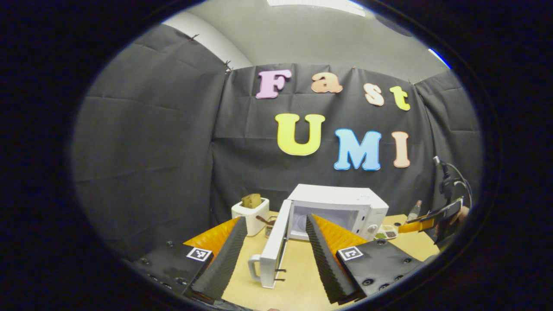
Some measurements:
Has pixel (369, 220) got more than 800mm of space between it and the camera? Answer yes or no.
no

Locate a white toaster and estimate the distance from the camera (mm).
(250, 214), 577mm

